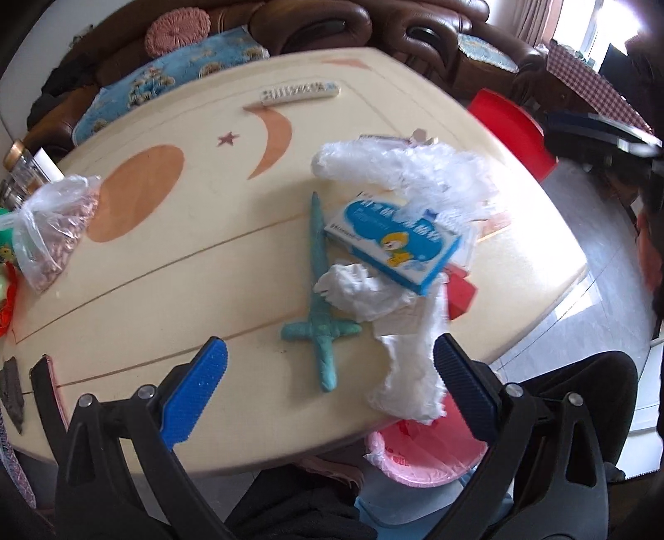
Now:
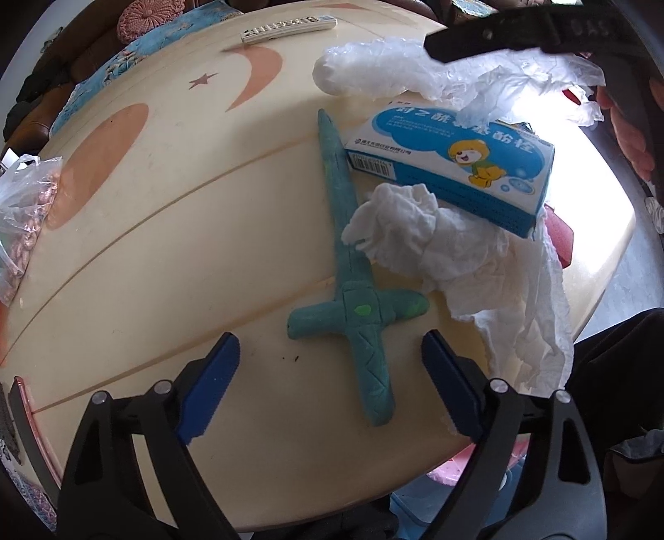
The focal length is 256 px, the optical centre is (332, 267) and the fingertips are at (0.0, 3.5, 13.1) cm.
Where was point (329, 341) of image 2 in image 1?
[303, 343]
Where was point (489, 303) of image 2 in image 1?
[403, 331]
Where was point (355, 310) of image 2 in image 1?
[318, 327]
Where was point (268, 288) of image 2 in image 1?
[271, 311]
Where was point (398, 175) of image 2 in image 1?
[352, 252]
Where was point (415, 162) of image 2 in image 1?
[360, 247]
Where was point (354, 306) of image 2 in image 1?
[317, 325]
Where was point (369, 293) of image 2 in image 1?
[326, 319]
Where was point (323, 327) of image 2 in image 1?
[301, 335]
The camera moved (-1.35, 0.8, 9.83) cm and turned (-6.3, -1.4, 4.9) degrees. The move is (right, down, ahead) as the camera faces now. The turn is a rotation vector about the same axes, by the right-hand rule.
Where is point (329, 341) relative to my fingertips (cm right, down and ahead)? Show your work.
In image 1: (303, 343)
Lens distortion: too large to triangulate
Depth by eye ≈ 12.1 cm
Right of the camera = (x - centre x) * depth / focal length = (329 - 332) * 12.1 / 256 = -0.1 cm
Down from the camera = (y - centre y) * depth / focal length = (341 - 267) * 12.1 / 256 = 3.5 cm
Offset = (right, down, depth) - fingertips = (-0.1, 3.5, 12.1) - (0.0, 3.5, 13.1) = (-0.1, 0.0, -1.0) cm
Between the fingers? yes
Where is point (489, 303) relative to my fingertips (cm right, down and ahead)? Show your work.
In image 1: (403, 331)
Lens distortion: too large to triangulate
Depth by eye ≈ 11.1 cm
Right of the camera ≈ 7.9 cm
Down from the camera ≈ 1.8 cm
Offset = (right, down, depth) - fingertips = (7.9, 1.8, 11.1) - (0.0, 3.5, 13.1) = (7.9, -1.7, -2.0) cm
Between the fingers? no
